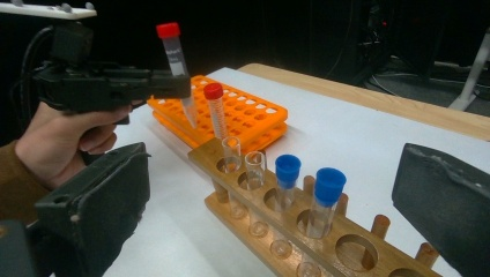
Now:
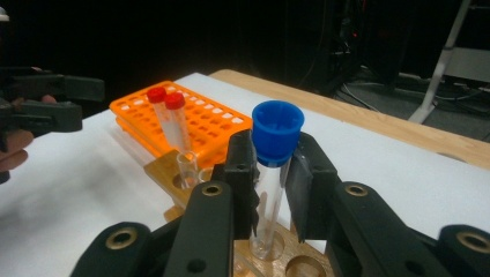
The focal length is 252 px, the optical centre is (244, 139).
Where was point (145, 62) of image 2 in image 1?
hidden
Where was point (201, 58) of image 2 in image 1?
[226, 54]
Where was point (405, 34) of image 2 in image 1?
[441, 18]
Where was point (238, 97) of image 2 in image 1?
[268, 89]
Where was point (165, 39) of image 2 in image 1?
[192, 37]
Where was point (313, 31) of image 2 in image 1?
[340, 22]
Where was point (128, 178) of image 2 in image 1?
[167, 167]
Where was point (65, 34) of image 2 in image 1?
[100, 35]
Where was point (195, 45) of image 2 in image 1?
[220, 41]
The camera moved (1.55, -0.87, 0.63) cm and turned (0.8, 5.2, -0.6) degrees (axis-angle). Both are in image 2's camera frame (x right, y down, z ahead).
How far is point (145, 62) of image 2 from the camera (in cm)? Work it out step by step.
Same point in image 1: hidden, so can't triangulate
Estimated depth ≈ 113.2 cm
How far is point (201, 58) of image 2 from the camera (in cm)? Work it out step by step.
Same point in image 1: (226, 54)
Lens distortion: small
Without the rotation = (226, 54) rotated by (-0.8, -5.2, 0.6) degrees = (204, 57)
Shift in x = 204 − 201 = 3 px, too small to triangulate
Estimated depth ≈ 143.5 cm
